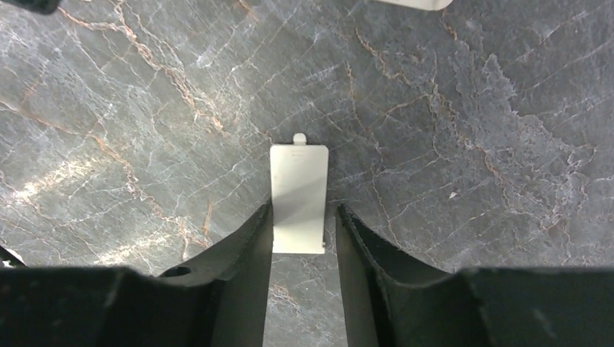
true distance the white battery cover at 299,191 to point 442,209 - 7 cm
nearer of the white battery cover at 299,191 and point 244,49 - point 244,49
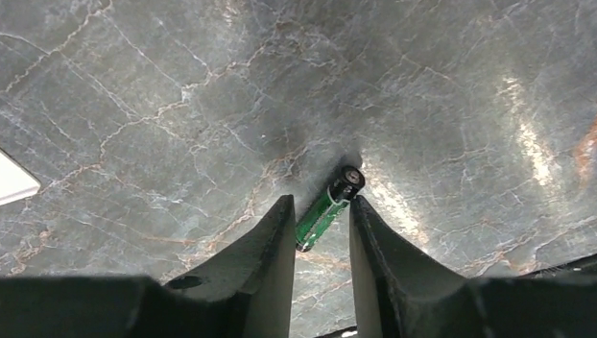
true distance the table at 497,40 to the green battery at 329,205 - 8 cm
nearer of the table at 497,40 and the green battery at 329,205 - the table
